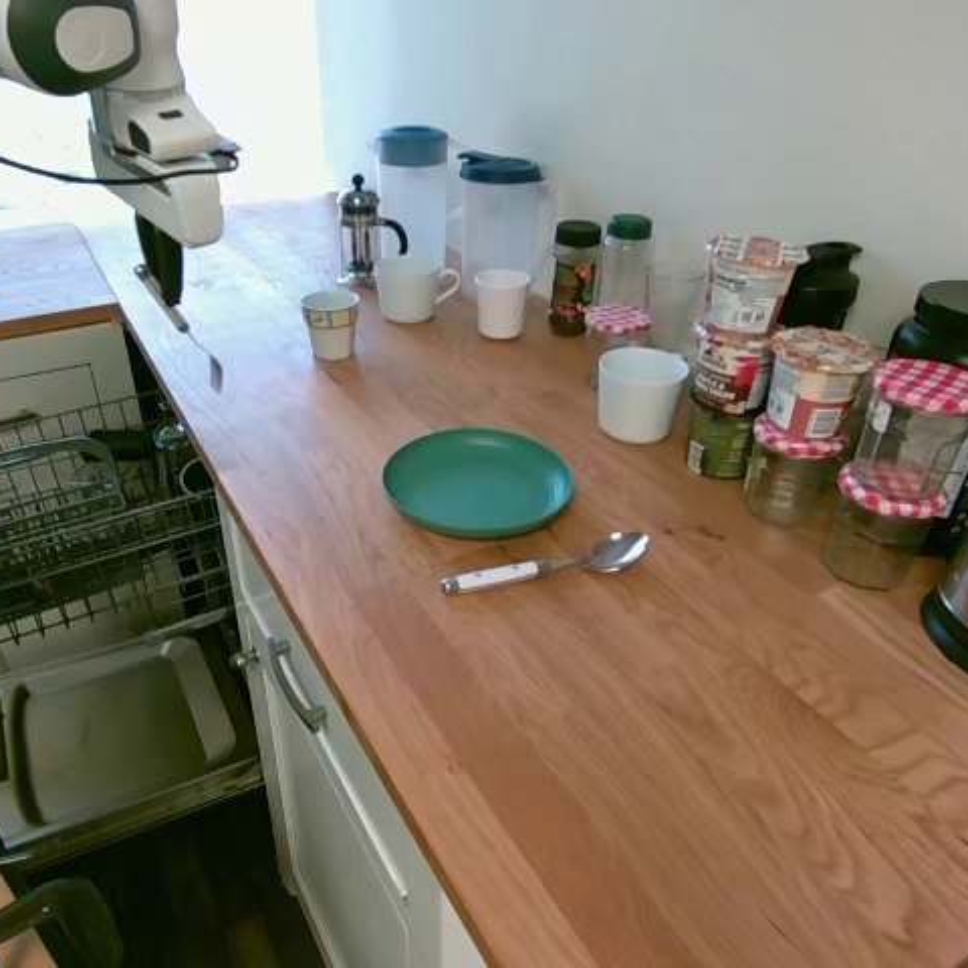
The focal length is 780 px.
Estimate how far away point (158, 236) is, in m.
0.776
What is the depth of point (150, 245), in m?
0.807
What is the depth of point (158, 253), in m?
0.791
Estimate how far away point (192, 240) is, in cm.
72.2
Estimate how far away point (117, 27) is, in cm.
61.4
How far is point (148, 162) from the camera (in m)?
0.694
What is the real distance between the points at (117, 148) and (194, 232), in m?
0.109
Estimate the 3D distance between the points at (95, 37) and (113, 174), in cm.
18.9
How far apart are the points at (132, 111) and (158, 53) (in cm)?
5.4
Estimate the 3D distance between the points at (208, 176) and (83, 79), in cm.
12.3
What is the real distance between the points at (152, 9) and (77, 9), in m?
0.081
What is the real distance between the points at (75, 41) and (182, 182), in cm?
13.0
